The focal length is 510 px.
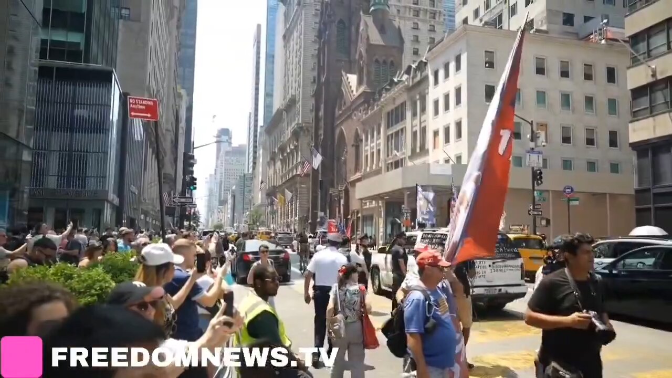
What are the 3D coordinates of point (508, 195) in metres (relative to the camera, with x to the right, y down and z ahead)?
(13.51, 0.51, 40.00)

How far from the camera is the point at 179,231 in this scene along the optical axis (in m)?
19.8

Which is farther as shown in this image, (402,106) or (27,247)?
(402,106)

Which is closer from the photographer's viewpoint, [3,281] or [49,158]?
[3,281]

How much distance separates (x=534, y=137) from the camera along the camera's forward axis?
30.3m

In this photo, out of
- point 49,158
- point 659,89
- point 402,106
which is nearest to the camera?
point 659,89

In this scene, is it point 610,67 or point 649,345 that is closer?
point 649,345

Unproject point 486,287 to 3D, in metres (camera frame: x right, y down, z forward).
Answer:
(3.38, 2.22, 11.44)

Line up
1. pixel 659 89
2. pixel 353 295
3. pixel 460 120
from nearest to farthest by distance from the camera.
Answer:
1. pixel 353 295
2. pixel 659 89
3. pixel 460 120

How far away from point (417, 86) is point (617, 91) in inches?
716

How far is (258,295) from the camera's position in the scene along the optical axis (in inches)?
161

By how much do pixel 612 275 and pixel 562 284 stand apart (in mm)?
9188

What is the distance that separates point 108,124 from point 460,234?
37.8 metres

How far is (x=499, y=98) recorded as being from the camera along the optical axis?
4441 millimetres

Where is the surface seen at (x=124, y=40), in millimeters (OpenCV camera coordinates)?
(-20582, -14446, 49750)

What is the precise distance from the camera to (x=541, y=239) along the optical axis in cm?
2019

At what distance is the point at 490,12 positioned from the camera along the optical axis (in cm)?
5847

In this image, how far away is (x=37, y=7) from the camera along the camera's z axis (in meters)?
23.7

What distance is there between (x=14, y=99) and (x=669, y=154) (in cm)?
3177

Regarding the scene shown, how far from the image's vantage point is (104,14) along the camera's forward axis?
39625 millimetres

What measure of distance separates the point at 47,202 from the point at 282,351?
1483 inches

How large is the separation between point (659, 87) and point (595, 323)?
98.5ft

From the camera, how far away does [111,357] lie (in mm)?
1513
